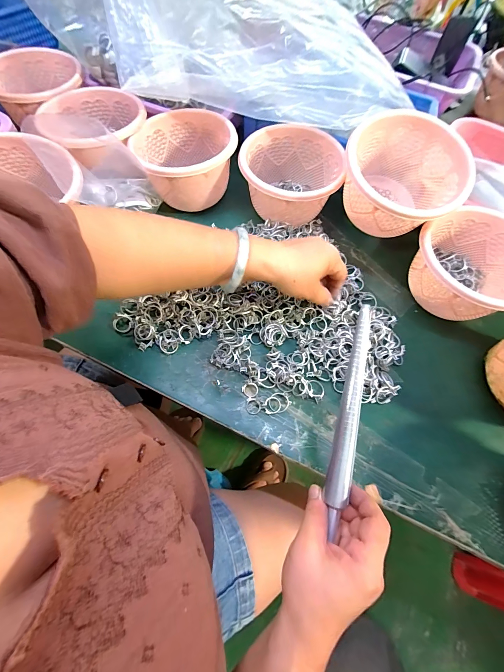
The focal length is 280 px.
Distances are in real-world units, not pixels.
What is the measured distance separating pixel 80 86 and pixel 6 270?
1.471ft

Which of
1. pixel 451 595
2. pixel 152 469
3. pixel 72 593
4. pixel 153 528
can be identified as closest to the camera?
pixel 72 593

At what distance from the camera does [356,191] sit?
345mm

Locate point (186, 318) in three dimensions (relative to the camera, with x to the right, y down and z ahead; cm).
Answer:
(-8.4, -2.2, 35.9)

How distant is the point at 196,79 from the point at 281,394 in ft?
1.40

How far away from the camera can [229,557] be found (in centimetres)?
39.3

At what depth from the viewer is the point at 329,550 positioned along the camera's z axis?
0.731 feet

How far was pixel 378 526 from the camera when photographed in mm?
221

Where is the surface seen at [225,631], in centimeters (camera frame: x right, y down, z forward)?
(-3.5, 38.7, 36.7)

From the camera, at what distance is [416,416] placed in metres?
0.33

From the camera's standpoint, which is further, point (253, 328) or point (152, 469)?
point (253, 328)

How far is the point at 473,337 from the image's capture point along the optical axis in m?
0.38

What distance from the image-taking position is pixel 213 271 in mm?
280

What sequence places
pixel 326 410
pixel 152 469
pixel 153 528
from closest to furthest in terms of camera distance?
1. pixel 153 528
2. pixel 152 469
3. pixel 326 410

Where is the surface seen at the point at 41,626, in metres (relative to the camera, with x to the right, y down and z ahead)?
(-0.094, 0.129, 0.125)

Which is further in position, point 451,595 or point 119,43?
point 451,595

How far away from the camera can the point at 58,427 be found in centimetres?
16.6

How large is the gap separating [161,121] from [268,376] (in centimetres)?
41.3

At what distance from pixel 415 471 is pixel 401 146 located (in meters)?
0.41

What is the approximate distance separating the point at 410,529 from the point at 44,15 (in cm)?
140.3

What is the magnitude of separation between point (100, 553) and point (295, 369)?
0.24 meters

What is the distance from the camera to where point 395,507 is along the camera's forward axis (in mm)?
291

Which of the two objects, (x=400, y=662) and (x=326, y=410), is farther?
(x=400, y=662)
